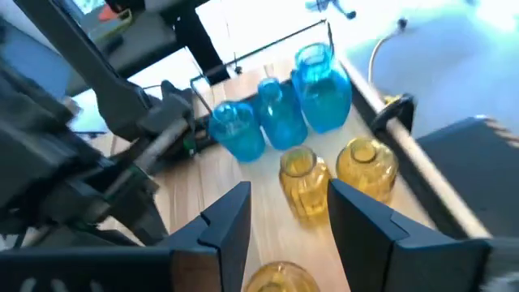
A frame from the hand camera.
Counting only the direction the gripper points, the amber vase near <305, 177> is ahead of the jaw tips by 13 cm.
The fingertips would draw level with the yellow vase near <366, 159> after a forward move of 14 cm.
The arm's lateral step to align the jaws with the yellow vase near <366, 159> is 9 cm right.
The TCP must translate sideways to align with the amber vase near <305, 177>, by 3 cm right.
